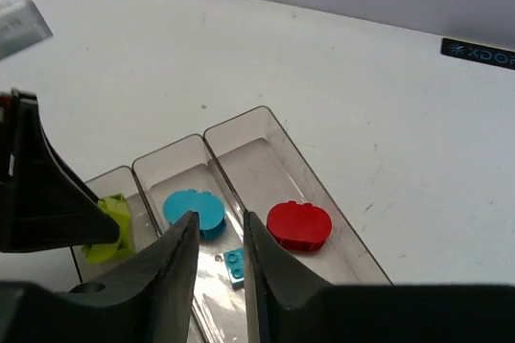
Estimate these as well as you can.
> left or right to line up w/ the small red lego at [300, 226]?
right
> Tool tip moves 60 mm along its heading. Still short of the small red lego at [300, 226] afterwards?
yep
